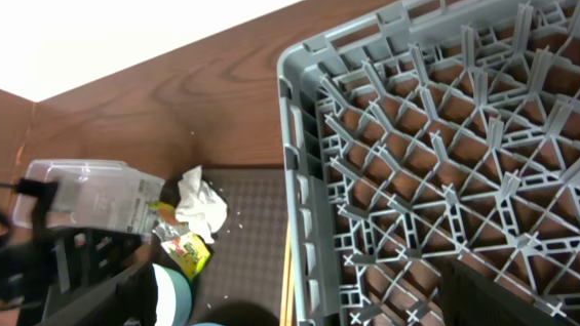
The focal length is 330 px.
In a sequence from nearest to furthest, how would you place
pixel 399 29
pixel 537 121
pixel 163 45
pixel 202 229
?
1. pixel 537 121
2. pixel 399 29
3. pixel 202 229
4. pixel 163 45

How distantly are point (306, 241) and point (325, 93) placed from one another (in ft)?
0.719

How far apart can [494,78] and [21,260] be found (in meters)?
0.557

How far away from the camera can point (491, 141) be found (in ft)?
1.107

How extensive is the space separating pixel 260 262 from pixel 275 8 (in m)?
0.440

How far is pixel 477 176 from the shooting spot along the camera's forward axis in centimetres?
35.6

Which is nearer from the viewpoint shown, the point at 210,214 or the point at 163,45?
the point at 210,214

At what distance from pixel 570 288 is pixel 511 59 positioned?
0.803ft

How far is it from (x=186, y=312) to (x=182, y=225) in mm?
133

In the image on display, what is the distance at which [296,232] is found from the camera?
14.07 inches

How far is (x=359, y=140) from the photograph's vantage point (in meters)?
0.444

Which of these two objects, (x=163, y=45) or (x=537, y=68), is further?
(x=163, y=45)

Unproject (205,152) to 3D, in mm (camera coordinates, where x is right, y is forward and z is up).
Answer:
(-148, 595, 19)

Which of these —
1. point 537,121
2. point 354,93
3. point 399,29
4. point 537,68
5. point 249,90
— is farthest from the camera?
point 249,90

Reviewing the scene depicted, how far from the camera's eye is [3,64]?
0.812 meters

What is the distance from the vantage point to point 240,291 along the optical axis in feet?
1.579

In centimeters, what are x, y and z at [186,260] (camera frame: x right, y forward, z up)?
(-16.6, 53.7, -15.7)

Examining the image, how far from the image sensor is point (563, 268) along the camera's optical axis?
301 millimetres

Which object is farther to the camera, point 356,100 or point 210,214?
point 210,214

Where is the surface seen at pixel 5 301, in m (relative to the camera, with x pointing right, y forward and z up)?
(-0.290, 0.346, -0.142)

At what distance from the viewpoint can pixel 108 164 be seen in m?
0.569

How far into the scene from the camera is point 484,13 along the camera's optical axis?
37.3 cm

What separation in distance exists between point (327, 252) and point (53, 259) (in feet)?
1.012
